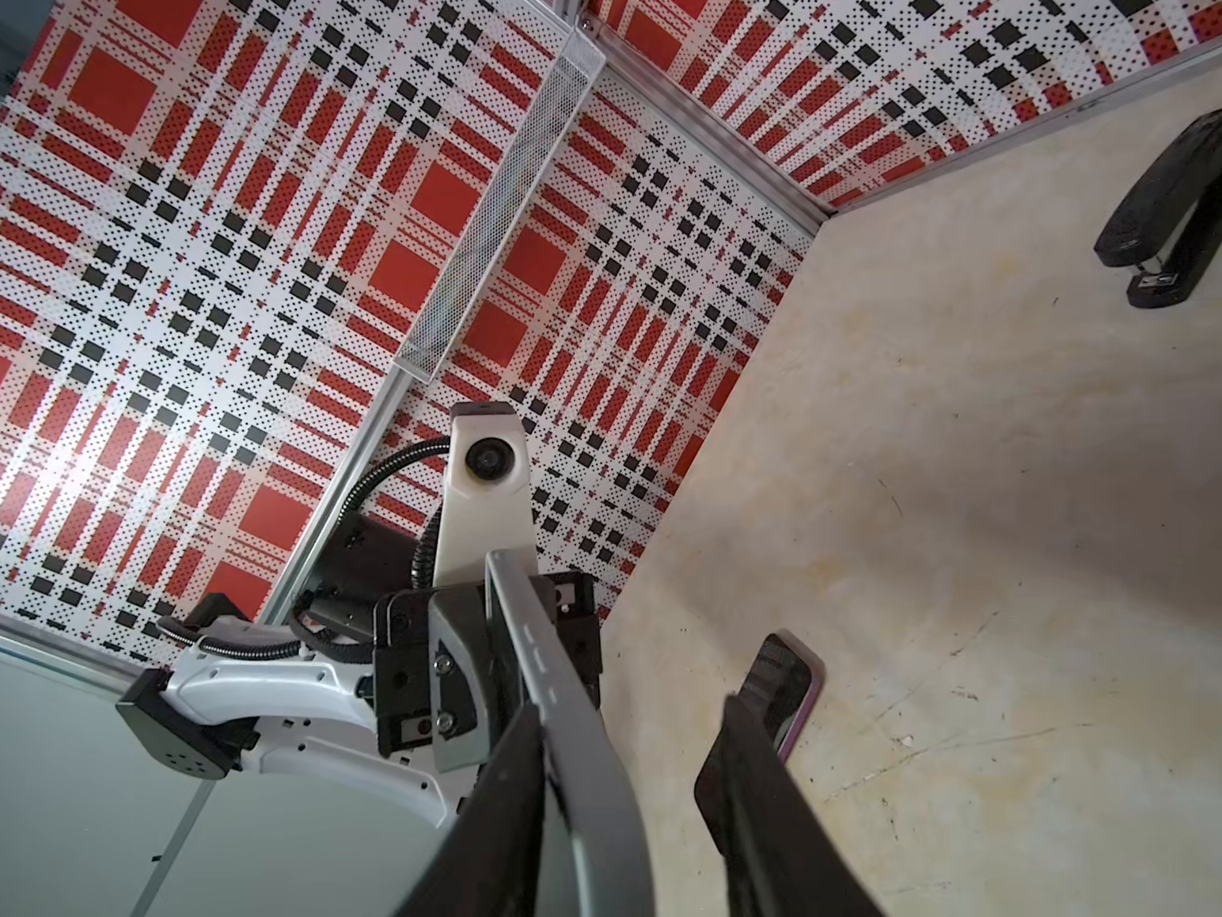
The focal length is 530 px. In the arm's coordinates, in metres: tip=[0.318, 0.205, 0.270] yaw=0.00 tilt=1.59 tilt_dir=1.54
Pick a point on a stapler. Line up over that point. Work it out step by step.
Stapler: at (1188, 206)
Where the gripper would land: below the picture
Error right in the picture ≈ 0.237 m
Error up in the picture ≈ 0.246 m
Picture right, in the arm's axes = (cos(yaw), sin(yaw)) = (cos(0.00), sin(0.00)) = (1.000, 0.000)
Picture up, in the arm's axes = (-sin(yaw), cos(yaw)) = (0.000, 1.000)
Move = error right × picture right + error up × picture up = 0.237 × (1.000, 0.000) + 0.246 × (0.000, 1.000) = (0.237, 0.246) m
New position = tip + move = (0.318, 0.205) + (0.237, 0.246) = (0.555, 0.451) m
Length of the move = √(0.237² + 0.246²) = 0.342 m
Lined up to begin with (within 0.02 m)? 0.342 ≥ 0.02, so no
